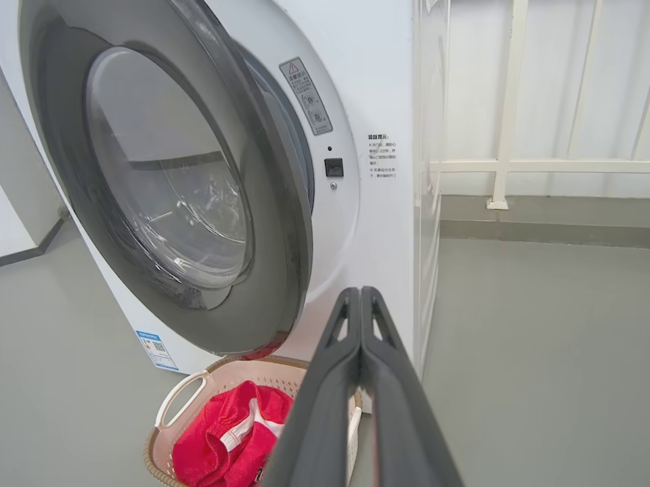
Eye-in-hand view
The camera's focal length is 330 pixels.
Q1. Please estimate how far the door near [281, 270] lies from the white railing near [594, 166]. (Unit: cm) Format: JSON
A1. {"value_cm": 107.1}

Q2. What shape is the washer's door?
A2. Round

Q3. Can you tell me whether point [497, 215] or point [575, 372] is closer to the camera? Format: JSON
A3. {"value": "point [575, 372]"}

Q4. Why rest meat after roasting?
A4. Resting helps the meat keep its juices when it is cut.

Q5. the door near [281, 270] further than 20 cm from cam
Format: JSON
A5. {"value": true}

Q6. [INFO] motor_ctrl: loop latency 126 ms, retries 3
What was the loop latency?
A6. 126 ms

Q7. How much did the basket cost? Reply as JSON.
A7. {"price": null, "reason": "can't tell from the photo"}

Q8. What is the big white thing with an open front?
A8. A front-loading laundry machine

